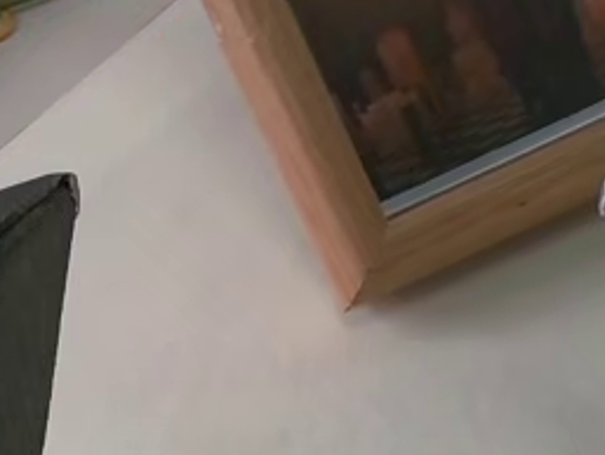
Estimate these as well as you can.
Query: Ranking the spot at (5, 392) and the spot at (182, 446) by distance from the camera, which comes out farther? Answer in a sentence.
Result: The spot at (182, 446) is further away.
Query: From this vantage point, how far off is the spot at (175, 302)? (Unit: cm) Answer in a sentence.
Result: It's about 21.9 centimeters away.
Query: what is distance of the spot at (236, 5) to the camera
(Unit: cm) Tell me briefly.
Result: Somewhere near 17.4 centimeters.
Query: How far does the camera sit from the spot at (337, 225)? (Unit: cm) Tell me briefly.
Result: Close to 18.4 centimeters.
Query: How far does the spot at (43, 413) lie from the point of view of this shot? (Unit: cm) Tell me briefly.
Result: Roughly 9.2 centimeters from the viewpoint.
